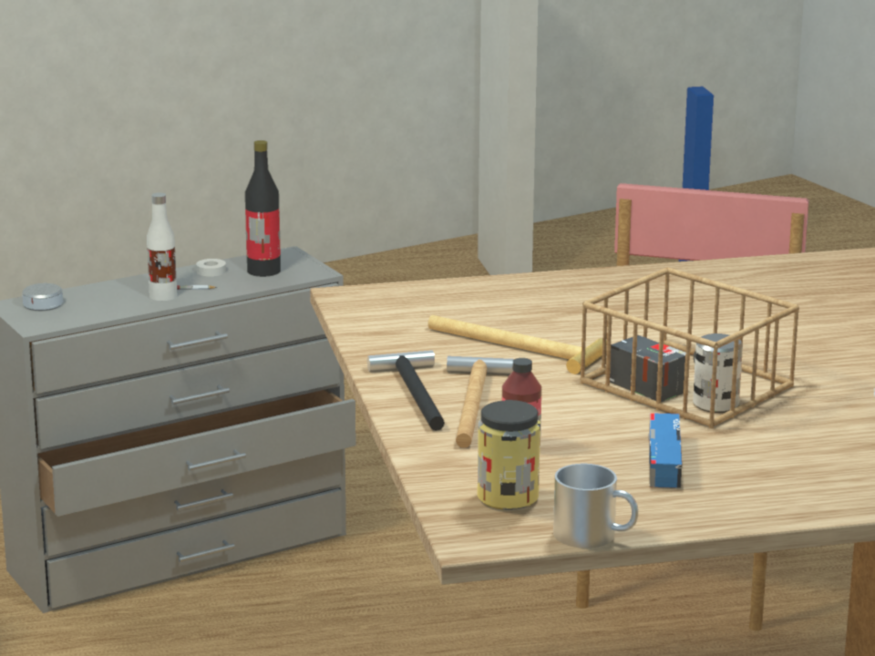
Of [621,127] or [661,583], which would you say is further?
[621,127]

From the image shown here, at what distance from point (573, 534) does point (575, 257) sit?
389.6 centimetres

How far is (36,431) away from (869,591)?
69.50 inches

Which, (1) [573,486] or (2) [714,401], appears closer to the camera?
(1) [573,486]

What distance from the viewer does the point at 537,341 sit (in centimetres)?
361.9

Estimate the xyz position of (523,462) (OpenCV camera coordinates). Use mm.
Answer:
(123, 192, 3044)

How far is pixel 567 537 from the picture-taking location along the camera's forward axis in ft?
9.736

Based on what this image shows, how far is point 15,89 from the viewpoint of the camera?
6041 mm

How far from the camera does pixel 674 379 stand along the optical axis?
344.3cm

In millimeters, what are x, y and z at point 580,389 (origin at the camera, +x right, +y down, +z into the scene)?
(233, 100, 3486)

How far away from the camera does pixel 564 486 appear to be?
2.945 m

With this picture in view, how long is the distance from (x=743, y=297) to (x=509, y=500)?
0.674 metres

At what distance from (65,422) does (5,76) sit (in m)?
1.807

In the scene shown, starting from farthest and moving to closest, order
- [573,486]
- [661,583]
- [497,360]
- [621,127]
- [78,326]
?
[621,127], [661,583], [78,326], [497,360], [573,486]

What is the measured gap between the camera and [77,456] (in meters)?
4.736

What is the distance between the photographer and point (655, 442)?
320.0cm

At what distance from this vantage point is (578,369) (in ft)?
11.607
